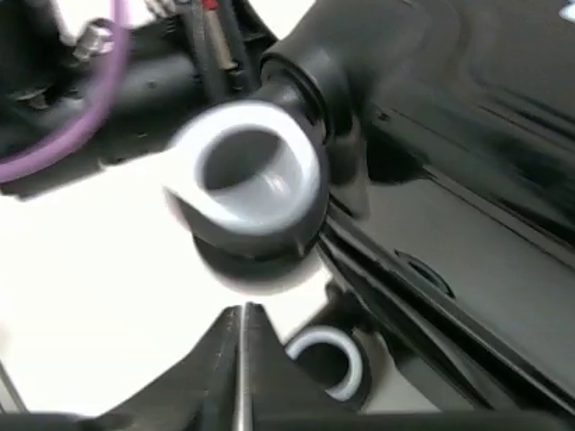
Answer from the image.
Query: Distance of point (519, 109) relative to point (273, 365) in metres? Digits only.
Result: 0.113
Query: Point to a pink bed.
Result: no pink bed in this image
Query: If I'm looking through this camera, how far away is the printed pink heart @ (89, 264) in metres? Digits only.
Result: not visible
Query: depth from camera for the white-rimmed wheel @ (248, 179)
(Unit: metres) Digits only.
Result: 0.194
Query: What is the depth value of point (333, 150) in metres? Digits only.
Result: 0.218
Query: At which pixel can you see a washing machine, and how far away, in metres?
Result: not in frame
